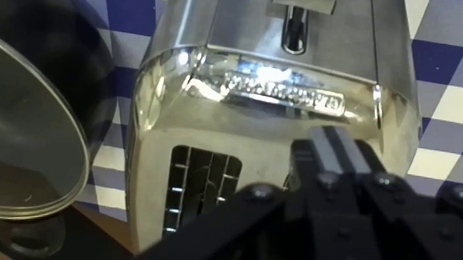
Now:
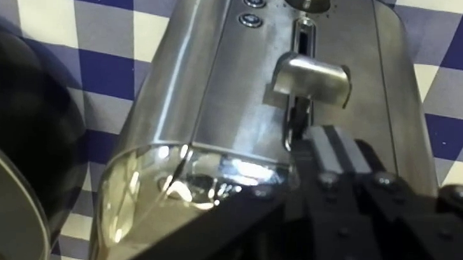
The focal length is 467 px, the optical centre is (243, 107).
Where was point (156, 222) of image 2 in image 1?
[181, 109]
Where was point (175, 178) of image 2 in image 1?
[193, 76]
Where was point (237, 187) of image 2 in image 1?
[245, 78]
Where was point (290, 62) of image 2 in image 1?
out of view
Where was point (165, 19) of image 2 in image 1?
out of view
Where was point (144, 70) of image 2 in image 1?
[164, 9]
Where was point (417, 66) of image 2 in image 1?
out of view
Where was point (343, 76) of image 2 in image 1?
out of view
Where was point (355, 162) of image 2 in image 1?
on the gripper
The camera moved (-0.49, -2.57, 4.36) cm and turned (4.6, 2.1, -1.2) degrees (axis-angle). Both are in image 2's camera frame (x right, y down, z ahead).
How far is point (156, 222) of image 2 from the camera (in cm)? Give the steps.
Same point in image 1: (181, 109)
Lens distortion: small
Without the rotation = (181, 109) rotated by (-4.6, -2.1, 1.2) degrees = (163, 145)
Shift in y = 145 - 222 = -77 px
Pixels from centre = 145 - 107 = 38 px
Depth = (focal length * move down - pixels from centre * move ahead) / shift = (467 * (-2.57) - 38 * 4.36) / (-77) = (-1200.19 - 165.68) / (-77) = -1365.87 / (-77) = 17.7 cm
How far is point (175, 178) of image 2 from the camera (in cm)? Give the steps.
Same point in image 1: (193, 76)
Lens distortion: small
Without the rotation = (193, 76) rotated by (-4.6, -2.1, 1.2) degrees = (176, 112)
Shift in y = 112 - 178 = -66 px
Pixels from centre = 112 - 107 = 5 px
Depth = (focal length * move down - pixels from centre * move ahead) / shift = (467 * (-2.57) - 5 * 4.36) / (-66) = (-1200.19 - 21.8) / (-66) = -1221.99 / (-66) = 18.5 cm
